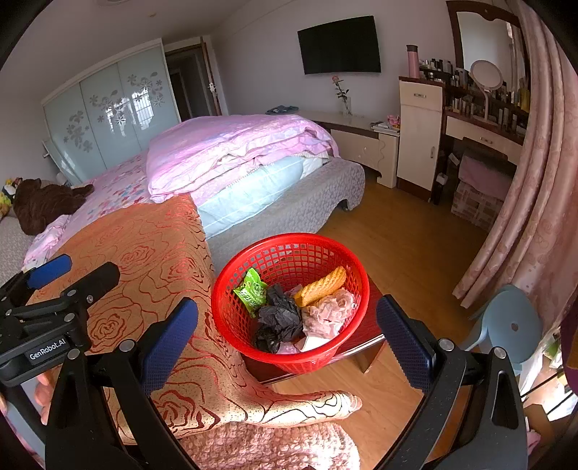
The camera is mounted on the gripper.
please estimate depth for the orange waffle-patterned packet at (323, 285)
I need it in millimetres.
302
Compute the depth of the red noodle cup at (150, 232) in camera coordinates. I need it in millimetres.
Not in frame.
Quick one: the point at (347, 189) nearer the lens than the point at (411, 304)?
No.
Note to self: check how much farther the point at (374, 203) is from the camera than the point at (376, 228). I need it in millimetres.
182
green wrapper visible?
Yes.
